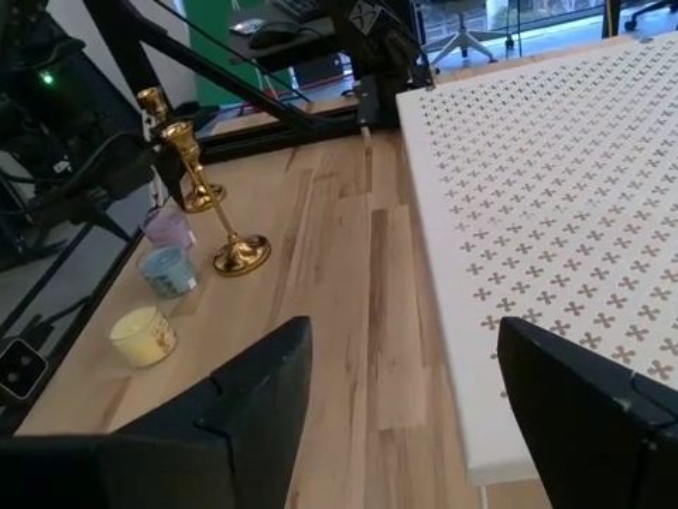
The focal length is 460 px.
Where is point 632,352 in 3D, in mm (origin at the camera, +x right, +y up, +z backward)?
(100, -33, -148)

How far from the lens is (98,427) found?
0.398 metres

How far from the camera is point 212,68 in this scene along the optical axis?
2.226 ft

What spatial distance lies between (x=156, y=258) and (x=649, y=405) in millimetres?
516

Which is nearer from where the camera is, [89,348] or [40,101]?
[40,101]

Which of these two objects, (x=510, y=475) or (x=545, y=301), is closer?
(x=510, y=475)

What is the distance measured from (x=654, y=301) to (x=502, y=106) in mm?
200

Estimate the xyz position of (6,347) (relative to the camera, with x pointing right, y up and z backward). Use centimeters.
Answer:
(-29.8, -8.3, -42.9)

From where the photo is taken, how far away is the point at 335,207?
1.872 feet

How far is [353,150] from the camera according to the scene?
0.681m

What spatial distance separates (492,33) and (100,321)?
11.551ft

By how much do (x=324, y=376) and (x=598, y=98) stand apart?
28.6 cm

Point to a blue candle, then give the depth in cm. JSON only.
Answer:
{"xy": [170, 272], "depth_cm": 49.6}

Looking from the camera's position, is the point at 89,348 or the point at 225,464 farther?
the point at 89,348

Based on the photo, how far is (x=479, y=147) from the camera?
0.281 metres

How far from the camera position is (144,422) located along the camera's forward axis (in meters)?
0.062

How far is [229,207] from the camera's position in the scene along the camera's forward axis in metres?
0.643

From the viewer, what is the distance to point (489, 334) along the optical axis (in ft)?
0.561
